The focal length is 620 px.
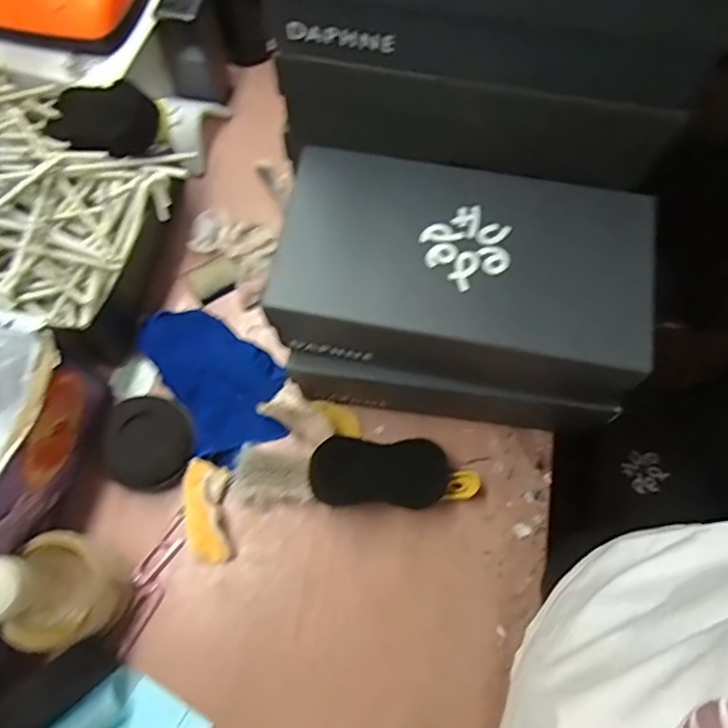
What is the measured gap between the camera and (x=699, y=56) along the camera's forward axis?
376 millimetres

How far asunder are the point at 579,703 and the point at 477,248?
0.317m

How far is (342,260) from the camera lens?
0.487 metres

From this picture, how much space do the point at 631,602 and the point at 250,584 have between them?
33.6cm

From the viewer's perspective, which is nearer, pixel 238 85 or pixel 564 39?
pixel 564 39

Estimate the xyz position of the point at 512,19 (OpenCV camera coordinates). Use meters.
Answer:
(0.093, -0.214, 0.384)

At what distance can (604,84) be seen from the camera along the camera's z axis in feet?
1.359

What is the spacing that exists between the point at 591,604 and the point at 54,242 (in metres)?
0.556

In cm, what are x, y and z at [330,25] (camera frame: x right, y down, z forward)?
(-2.2, -22.8, 41.6)

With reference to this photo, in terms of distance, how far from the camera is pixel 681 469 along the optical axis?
43.26 inches

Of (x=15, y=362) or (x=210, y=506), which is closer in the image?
(x=15, y=362)

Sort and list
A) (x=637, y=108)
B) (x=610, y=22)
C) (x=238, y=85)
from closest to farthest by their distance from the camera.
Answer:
(x=610, y=22) < (x=637, y=108) < (x=238, y=85)

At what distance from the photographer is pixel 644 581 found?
398 millimetres

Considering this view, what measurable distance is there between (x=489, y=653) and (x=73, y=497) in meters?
0.412

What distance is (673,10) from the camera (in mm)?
350

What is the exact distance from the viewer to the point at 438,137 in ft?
1.609

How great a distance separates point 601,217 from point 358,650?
16.94 inches

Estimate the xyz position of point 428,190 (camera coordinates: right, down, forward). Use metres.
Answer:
(0.053, -0.145, 0.514)

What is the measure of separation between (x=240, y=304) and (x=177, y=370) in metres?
0.098

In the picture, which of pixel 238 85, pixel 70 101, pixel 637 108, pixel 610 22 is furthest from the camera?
pixel 238 85

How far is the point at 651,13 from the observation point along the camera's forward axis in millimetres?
356

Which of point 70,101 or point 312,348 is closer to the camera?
point 312,348

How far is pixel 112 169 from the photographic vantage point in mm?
608
